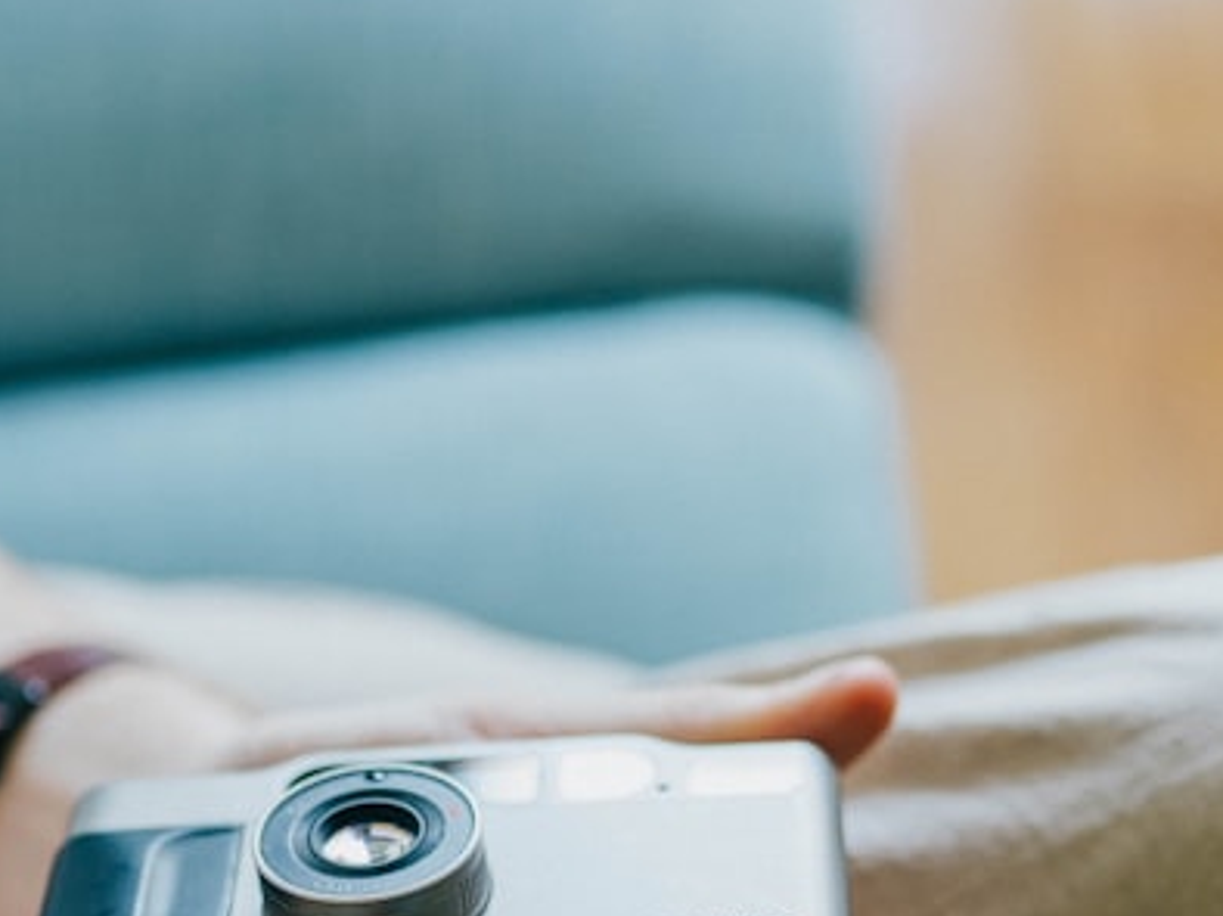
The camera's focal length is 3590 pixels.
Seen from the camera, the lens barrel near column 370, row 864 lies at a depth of 0.46 meters.
